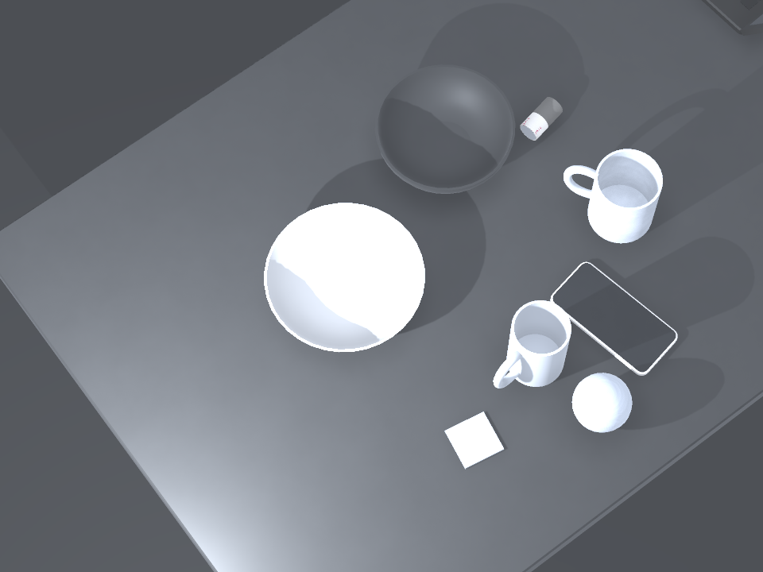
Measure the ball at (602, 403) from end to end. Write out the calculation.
Physical span ≈ 6.5 cm
Edges: (592, 374), (611, 430)
Span in the image = √((611 - 592)² + (430 - 374)²) = 59 px
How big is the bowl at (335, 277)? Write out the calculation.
Physical span ≈ 18.2 cm
Edges: (265, 277), (424, 277)
Span in the image = 424 - 265 = 159 px
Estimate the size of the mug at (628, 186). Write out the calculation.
Physical span ≈ 10.1 cm
Edges: (587, 212), (659, 168)
Span in the image = √((659 - 587)² + (212 - 168)²) = 84 px
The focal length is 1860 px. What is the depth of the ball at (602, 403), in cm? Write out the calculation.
Depth = focal length · physical span / span in the image = 1860 · 6.5 / 59 = 204.9 cm
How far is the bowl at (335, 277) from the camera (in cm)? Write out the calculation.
Depth = focal length · physical span / span in the image = 1860 · 18.2 / 159 = 212.9 cm
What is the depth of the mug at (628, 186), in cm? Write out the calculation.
Depth = focal length · physical span / span in the image = 1860 · 10.1 / 84 = 223.6 cm
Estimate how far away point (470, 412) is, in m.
2.116
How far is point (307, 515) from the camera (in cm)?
207.4
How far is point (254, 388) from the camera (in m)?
2.130
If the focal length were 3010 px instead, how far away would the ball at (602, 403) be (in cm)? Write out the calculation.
Depth = focal length · physical span / span in the image = 3010 · 6.5 / 59 = 331.6 cm
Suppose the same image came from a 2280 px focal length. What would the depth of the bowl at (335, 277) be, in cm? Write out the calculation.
Depth = focal length · physical span / span in the image = 2280 · 18.2 / 159 = 261.0 cm
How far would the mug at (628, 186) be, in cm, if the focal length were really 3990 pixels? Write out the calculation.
Depth = focal length · physical span / span in the image = 3990 · 10.1 / 84 = 479.8 cm
